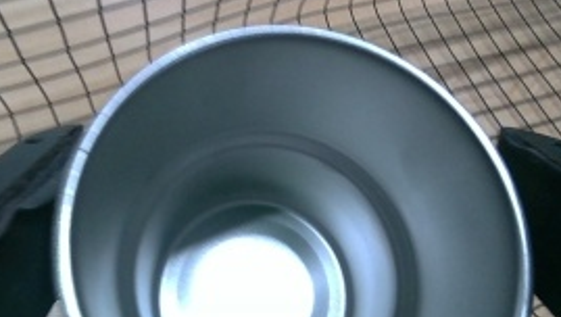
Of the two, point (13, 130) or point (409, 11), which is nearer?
point (13, 130)

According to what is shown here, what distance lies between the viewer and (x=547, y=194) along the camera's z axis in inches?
3.19

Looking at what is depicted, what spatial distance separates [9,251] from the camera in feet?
0.21

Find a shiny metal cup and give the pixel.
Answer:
(293, 249)

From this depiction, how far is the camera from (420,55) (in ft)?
0.68

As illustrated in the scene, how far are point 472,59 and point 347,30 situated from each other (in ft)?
0.19

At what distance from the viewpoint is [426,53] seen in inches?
8.19

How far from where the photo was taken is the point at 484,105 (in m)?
0.20

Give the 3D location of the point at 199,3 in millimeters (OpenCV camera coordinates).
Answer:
(-36, -69, 199)

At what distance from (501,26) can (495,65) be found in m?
0.03

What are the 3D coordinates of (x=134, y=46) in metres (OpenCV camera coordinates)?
(-0.060, -0.046, 0.183)

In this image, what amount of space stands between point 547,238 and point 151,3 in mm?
173

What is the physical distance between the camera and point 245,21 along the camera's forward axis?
19.9 cm

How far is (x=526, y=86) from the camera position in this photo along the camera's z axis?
210 mm

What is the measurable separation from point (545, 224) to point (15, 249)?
0.286 feet

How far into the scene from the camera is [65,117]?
16.4 cm
